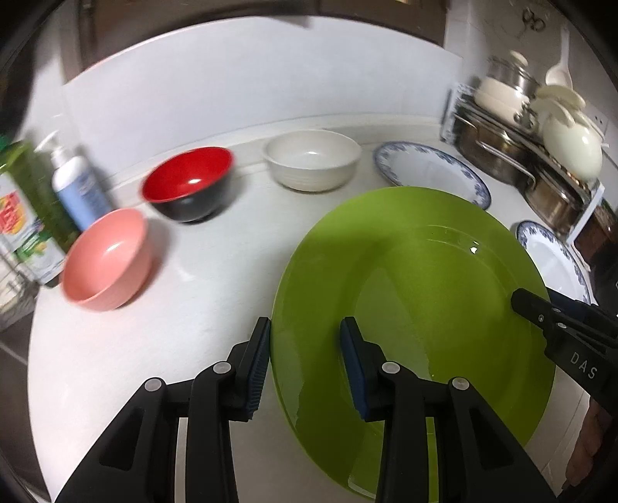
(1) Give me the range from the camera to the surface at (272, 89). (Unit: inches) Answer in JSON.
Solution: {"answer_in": 11.1}
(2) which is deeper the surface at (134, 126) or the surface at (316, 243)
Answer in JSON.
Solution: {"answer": "surface at (134, 126)"}
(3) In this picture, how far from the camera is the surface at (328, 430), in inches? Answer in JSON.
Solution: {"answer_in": 3.5}
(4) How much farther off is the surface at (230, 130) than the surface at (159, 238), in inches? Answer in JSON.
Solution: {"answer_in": 2.1}
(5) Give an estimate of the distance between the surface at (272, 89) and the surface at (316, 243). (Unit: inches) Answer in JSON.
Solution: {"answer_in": 11.3}
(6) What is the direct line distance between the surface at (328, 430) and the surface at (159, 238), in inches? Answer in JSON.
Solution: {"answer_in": 10.8}
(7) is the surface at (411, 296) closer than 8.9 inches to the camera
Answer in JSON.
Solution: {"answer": true}
